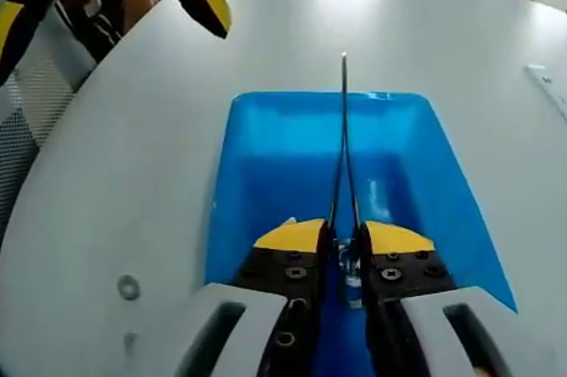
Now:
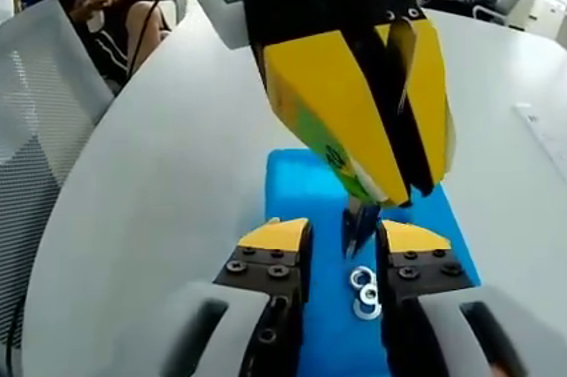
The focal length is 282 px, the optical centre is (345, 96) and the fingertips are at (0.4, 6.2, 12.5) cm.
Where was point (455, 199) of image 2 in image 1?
[463, 154]
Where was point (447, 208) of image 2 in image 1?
[454, 163]
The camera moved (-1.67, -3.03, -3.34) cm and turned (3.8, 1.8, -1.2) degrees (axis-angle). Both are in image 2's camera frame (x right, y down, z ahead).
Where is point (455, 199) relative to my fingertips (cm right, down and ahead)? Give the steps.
Match in image 1: (463, 154)
Lens distortion: too large to triangulate
Depth by eye ≈ 24.1 cm
Right of the camera ≈ 10.4 cm
Down from the camera ≈ 9.8 cm
Offset = (right, down, depth) - fingertips = (10.4, 9.8, 24.1) - (0.4, 6.2, 12.5) = (10.0, 3.6, 11.6) cm
Between the fingers? no
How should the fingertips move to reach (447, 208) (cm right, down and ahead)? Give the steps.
Match in image 1: (454, 163)
Lens distortion: too large to triangulate
Depth by eye ≈ 17.2 cm
Right of the camera ≈ 6.9 cm
Down from the camera ≈ 7.6 cm
Offset = (right, down, depth) - fingertips = (6.9, 7.6, 17.2) - (0.4, 6.2, 12.5) = (6.5, 1.4, 4.7) cm
Between the fingers? no
